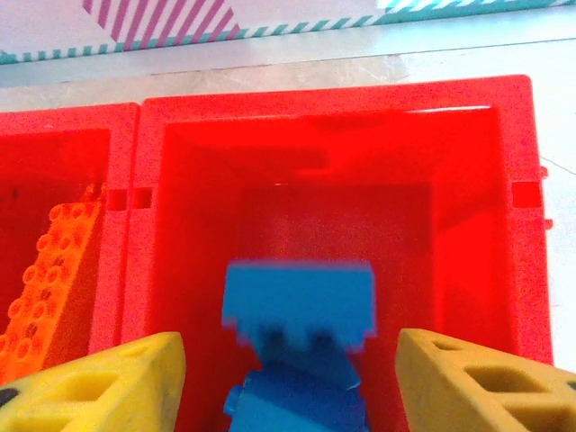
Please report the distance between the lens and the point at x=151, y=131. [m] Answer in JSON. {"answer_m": 0.12}
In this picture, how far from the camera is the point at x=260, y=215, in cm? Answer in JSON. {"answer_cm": 18}
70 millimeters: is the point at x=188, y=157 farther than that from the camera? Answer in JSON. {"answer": true}
